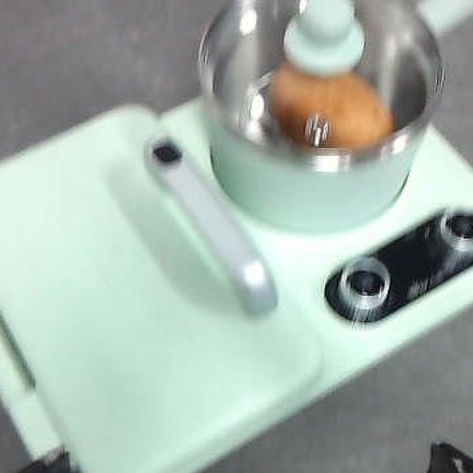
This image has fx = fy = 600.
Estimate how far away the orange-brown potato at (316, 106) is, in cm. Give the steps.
Real size ≈ 8.2 cm
Opposite edges: (269, 100), (392, 118)
Size in the image = √((392 − 269)² + (118 − 100)²) = 124 px
Distance from the camera = focal length × real size / size in the image = 600 × 8.2 / 124 = 39.7 cm
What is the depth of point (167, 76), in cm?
57.5
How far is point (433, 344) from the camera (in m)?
0.469
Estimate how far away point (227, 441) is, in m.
0.369
